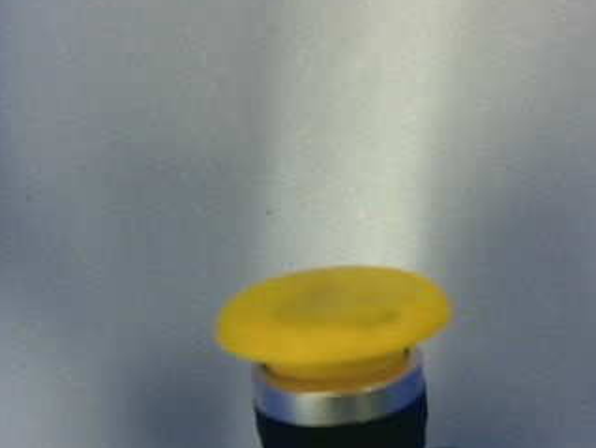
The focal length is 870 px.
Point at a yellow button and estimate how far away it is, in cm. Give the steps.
Pixel: (323, 325)
Edges: (218, 326), (441, 326)
Size in the image = 441 - 218 = 223 px
True size ≈ 3.9 cm
Distance = focal length * true size / size in the image = 870 * 3.9 / 223 = 15.2 cm
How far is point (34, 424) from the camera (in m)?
0.201
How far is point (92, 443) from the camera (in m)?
0.203
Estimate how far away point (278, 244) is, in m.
0.196
